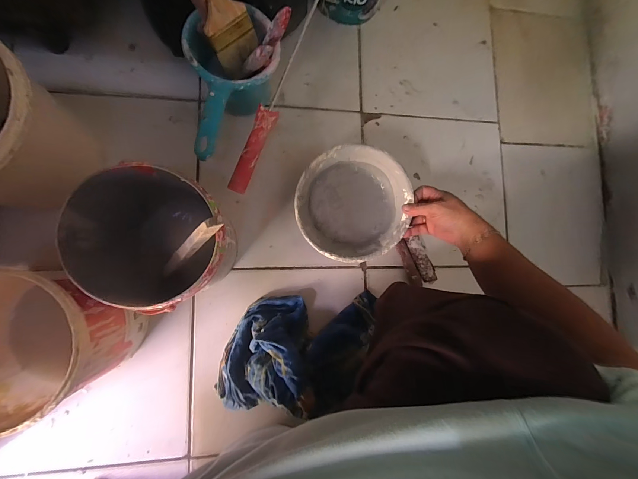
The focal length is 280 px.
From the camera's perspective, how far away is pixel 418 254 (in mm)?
572

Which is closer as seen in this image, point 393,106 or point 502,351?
point 502,351

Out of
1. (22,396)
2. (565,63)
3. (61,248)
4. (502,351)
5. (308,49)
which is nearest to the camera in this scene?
(502,351)

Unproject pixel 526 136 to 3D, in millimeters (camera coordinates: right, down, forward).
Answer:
(469, -233, 643)

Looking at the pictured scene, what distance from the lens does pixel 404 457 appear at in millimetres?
184

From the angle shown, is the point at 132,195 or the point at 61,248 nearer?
the point at 61,248

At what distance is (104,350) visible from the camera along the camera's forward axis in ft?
1.226

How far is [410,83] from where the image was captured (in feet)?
2.007

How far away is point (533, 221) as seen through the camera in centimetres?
63.8

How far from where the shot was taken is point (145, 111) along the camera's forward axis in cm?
51.9

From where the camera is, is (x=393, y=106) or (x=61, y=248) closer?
(x=61, y=248)

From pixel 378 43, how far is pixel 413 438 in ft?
2.288

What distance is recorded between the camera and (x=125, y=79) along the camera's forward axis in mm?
554

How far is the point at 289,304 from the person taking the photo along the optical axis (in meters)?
0.527

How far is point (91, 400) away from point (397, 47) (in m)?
0.887

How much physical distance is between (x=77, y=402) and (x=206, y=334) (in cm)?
22.1

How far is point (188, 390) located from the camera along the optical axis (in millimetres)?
498

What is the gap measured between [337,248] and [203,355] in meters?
0.310

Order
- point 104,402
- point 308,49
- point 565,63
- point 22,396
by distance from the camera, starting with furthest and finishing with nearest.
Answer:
point 565,63 > point 308,49 > point 104,402 > point 22,396

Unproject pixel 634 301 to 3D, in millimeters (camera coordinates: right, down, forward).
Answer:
(663, 129, 599)

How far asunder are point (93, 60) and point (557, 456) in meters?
0.809

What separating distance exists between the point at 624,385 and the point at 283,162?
537 millimetres

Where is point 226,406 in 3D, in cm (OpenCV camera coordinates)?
(-15.8, 28.5, 48.6)
